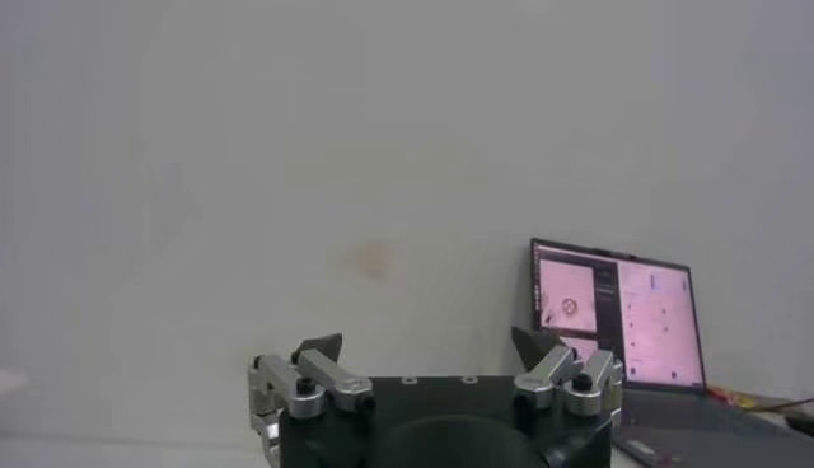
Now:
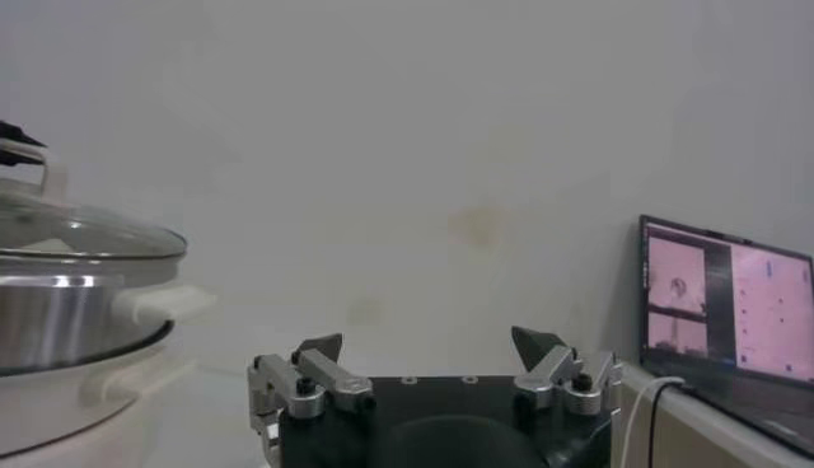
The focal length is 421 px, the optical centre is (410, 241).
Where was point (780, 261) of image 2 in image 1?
[662, 273]
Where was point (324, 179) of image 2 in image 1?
[204, 222]
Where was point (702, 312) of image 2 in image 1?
[593, 329]
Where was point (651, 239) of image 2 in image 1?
[542, 262]
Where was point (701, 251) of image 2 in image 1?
[590, 269]
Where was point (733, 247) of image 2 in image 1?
[619, 263]
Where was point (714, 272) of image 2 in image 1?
[602, 289]
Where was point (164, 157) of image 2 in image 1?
[14, 207]
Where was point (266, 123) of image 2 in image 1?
[135, 167]
